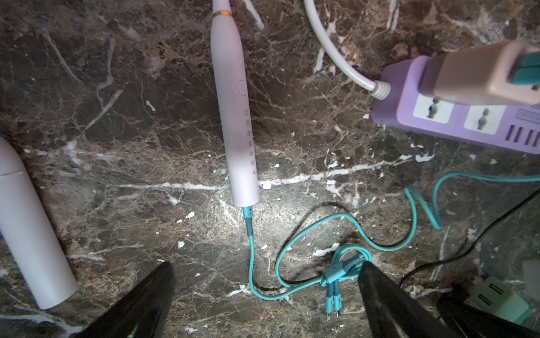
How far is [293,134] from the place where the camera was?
0.572 ft

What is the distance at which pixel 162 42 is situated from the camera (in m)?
0.147

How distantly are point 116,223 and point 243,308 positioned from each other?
0.153 meters

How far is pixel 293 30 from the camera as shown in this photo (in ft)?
0.511

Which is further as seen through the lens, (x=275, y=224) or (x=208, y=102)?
(x=275, y=224)

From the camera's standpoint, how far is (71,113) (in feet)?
0.494

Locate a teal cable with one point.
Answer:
[251,263]

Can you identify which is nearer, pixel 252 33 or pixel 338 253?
pixel 252 33

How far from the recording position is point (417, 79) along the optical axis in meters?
0.145

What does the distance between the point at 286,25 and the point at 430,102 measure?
0.423ft

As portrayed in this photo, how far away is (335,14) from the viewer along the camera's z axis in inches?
6.17

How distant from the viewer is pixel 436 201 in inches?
7.51

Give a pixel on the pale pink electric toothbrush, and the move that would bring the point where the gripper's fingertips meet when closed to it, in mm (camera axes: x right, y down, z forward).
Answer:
(234, 117), offset (-24, -84, 50)

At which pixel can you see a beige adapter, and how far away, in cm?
[482, 76], 10.7 cm

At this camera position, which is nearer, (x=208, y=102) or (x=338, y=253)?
(x=208, y=102)

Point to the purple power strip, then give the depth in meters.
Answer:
[438, 117], 0.154 meters

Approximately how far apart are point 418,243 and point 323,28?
0.238m

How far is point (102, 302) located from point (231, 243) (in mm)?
140

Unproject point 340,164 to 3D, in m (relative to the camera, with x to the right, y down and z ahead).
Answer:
(0.074, 0.000, 0.186)

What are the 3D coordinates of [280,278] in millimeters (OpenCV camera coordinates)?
(17, 116, 204)

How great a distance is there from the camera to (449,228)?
0.718 ft
